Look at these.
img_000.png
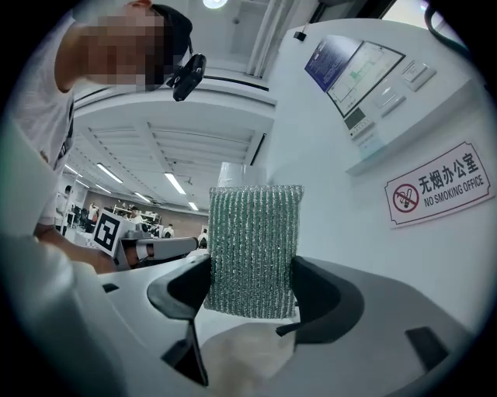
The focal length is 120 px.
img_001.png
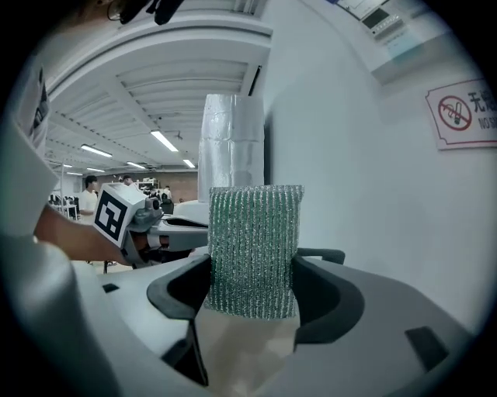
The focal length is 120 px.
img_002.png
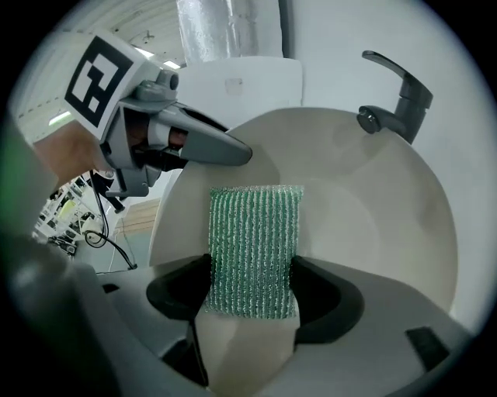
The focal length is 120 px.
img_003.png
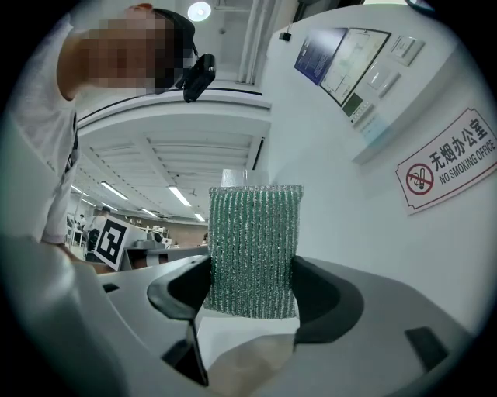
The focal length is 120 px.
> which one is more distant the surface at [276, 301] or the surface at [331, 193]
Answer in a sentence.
Of the surface at [276, 301] and the surface at [331, 193], the camera is farther from the surface at [331, 193].
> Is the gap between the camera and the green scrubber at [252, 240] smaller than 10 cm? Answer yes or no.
yes
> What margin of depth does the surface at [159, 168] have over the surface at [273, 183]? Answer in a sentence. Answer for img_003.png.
The front-to-back separation from the surface at [273, 183] back to the surface at [159, 168] is 103.7 cm.
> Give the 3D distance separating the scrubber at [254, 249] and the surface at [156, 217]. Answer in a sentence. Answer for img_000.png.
The surface at [156, 217] lies at a distance from the scrubber at [254, 249] of about 647.6 cm.
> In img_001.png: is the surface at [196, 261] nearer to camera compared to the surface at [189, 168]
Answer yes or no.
yes
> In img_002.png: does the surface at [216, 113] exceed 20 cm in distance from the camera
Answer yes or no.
yes
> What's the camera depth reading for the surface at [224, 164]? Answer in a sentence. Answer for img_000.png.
Measured from the camera, the surface at [224, 164] is 88.0 cm away.
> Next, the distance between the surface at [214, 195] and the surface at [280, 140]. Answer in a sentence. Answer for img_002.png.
The distance of the surface at [214, 195] from the surface at [280, 140] is about 10.8 cm.
